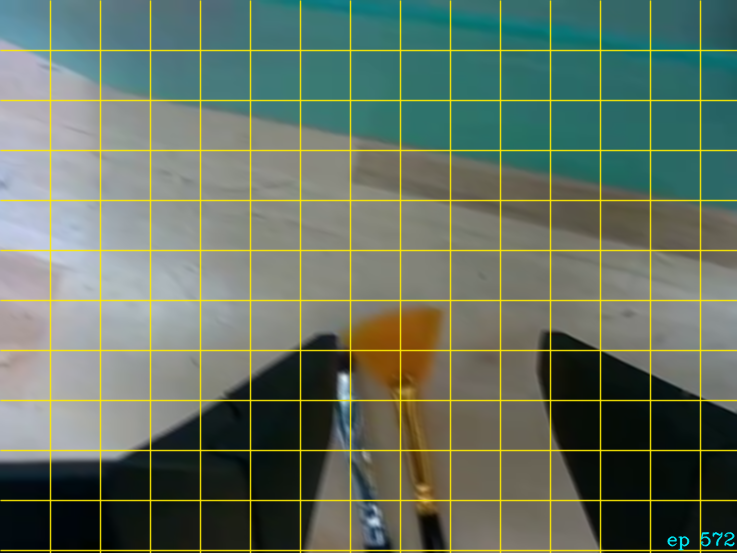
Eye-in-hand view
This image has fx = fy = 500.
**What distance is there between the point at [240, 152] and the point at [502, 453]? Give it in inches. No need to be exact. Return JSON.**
{"value_in": 4}

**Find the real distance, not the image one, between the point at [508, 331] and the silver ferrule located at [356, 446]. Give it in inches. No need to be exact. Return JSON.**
{"value_in": 2}

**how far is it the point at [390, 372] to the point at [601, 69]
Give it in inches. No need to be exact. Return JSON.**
{"value_in": 3}

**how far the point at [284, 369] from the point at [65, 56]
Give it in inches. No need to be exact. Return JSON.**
{"value_in": 4}

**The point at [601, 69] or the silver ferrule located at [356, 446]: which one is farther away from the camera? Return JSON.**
{"value": "silver ferrule located at [356, 446]"}

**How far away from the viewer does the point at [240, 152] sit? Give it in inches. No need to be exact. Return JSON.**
{"value_in": 6}

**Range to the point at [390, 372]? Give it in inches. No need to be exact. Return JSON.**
{"value_in": 5}

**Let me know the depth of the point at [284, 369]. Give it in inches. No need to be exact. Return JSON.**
{"value_in": 3}

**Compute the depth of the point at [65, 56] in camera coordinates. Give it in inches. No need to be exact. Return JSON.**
{"value_in": 5}

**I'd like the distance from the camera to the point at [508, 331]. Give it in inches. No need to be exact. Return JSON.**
{"value_in": 5}

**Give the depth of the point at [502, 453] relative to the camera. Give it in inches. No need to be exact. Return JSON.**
{"value_in": 5}

